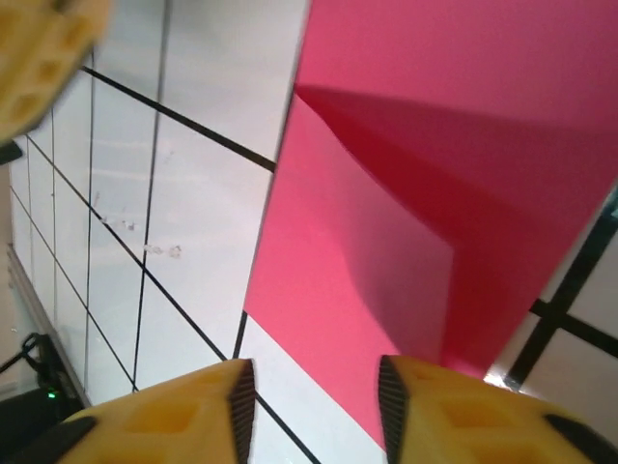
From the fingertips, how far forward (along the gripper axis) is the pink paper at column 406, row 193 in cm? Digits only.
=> 3.5
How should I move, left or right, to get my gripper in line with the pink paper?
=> right
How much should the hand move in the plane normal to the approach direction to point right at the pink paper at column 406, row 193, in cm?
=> right: 2.6, up: 3.5
